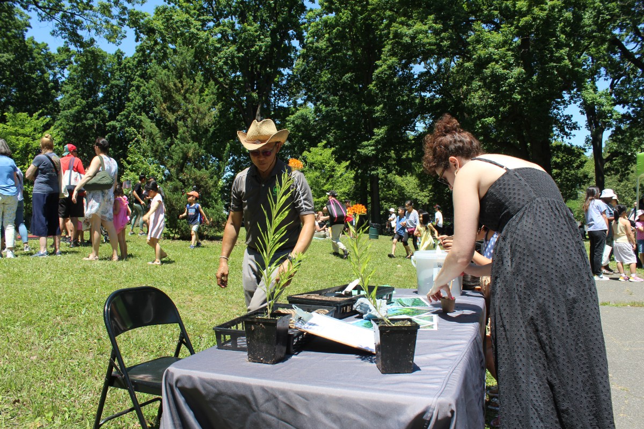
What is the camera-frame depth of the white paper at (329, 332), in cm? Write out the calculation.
Opposite edges: (293, 318), (375, 343)
Actual span across the line of sight ≈ 36.4 cm
Span in the image = √((375 - 293)² + (343 - 318)²) = 86 px
Focal length ≈ 450 px
Distance from the camera = focal length × actual span / span in the image = 450 × 36.4 / 86 = 190.5 cm
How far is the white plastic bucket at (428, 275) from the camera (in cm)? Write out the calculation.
Opposite edges: (441, 249), (419, 295)
Actual span across the line of sight ≈ 33.6 cm
Span in the image = √((441 - 419)² + (295 - 249)²) = 51 px
Distance from the camera = focal length × actual span / span in the image = 450 × 33.6 / 51 = 296.5 cm
